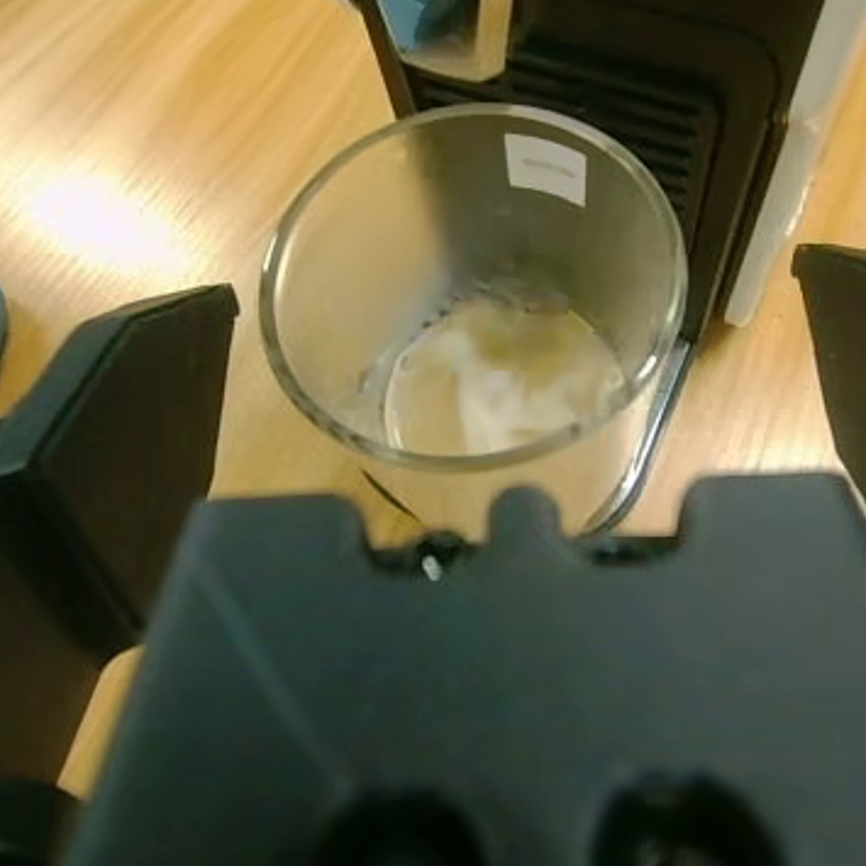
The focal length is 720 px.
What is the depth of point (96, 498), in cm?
7.9
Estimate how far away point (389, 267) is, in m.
0.16
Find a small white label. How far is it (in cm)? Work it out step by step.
Pixel: (542, 164)
Endpoints: (509, 157), (584, 179)
Apparent size = √((584 − 509)² + (179 − 157)²) = 78 px
Actual size ≈ 1.6 cm
Distance = focal length × actual size ÷ apparent size = 720 × 1.6 ÷ 78 = 14.8 cm
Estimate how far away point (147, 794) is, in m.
0.04
